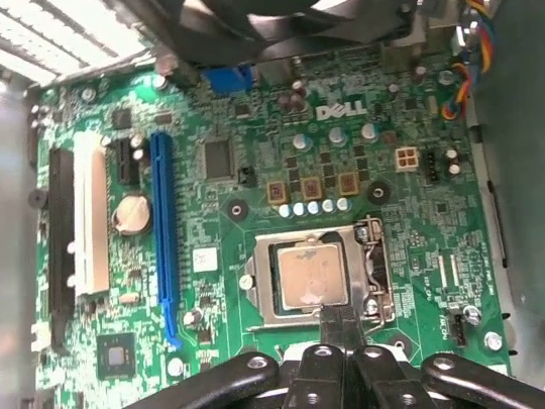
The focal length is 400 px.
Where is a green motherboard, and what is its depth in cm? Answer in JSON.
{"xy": [360, 154], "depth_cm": 20.6}
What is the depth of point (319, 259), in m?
0.196
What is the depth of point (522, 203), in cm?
17.0
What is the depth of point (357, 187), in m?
0.198
